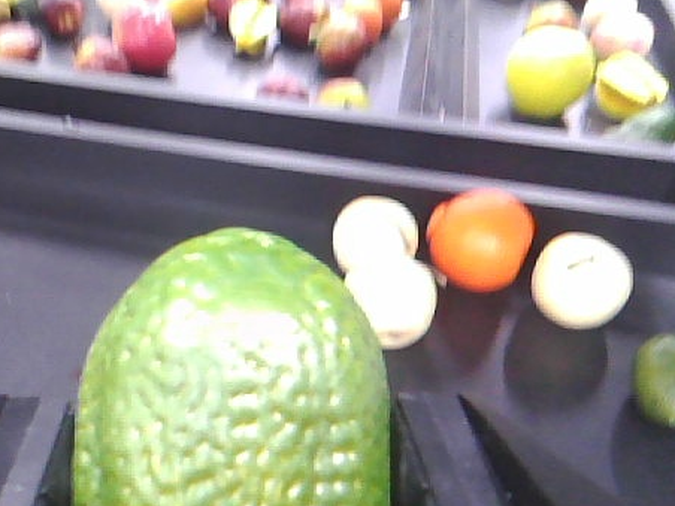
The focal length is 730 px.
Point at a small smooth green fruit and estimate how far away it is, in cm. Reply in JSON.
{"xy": [674, 381], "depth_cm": 57.6}
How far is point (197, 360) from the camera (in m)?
0.110
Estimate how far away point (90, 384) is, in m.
0.122
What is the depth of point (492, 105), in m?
1.015
